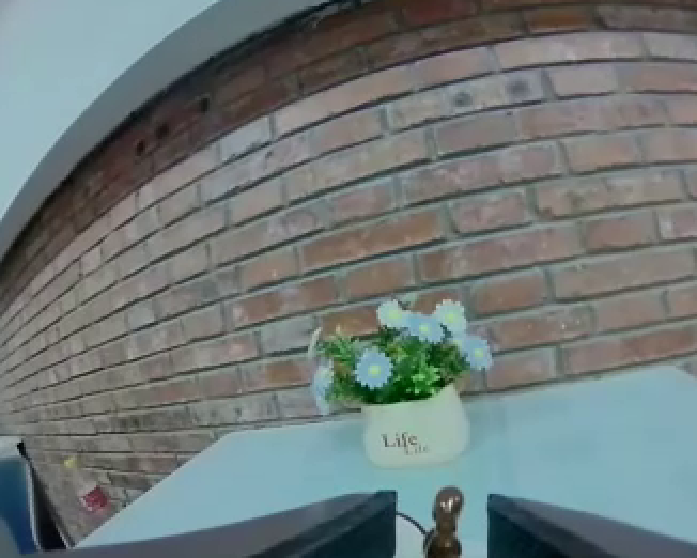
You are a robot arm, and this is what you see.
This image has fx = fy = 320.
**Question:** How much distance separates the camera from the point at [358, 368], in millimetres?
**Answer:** 295 mm

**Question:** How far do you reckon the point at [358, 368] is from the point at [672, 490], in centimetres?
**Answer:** 29.8 cm

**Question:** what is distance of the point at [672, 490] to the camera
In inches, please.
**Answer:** 5.2 in

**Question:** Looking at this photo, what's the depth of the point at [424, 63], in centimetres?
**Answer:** 45.7 cm

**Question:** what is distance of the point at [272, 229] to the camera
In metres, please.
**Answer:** 0.556 m

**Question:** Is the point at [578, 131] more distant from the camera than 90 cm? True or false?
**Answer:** False

